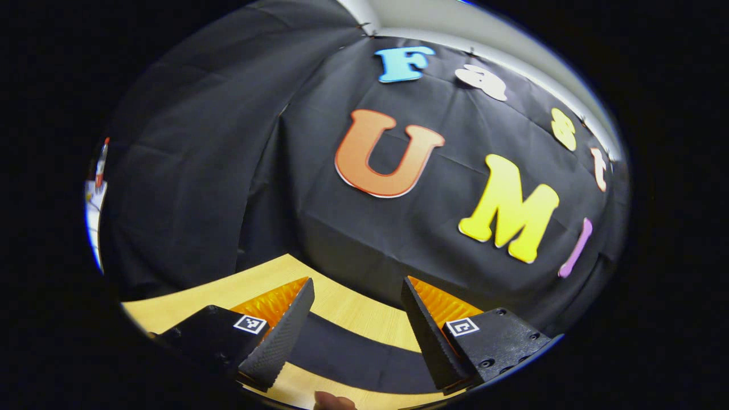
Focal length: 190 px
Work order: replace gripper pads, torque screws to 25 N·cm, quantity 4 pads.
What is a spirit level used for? It is used to check whether a surface is perfectly horizontal or vertical.
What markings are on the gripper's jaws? Black-and-white square tags
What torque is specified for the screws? The screws should be torqued to 25 N·cm.
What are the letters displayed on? They are on a black cloth backdrop.
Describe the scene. A fisheye view shows two black gripper jaws with orange inserts over a pale wooden surface. Behind them hangs a dark cloth with colourful letters spelling "Fast UMI".
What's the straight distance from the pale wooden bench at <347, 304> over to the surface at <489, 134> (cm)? About 72.0 centimetres.
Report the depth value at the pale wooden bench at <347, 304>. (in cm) Roughly 44.5 centimetres.
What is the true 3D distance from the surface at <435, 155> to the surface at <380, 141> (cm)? I'd say 16.7 centimetres.
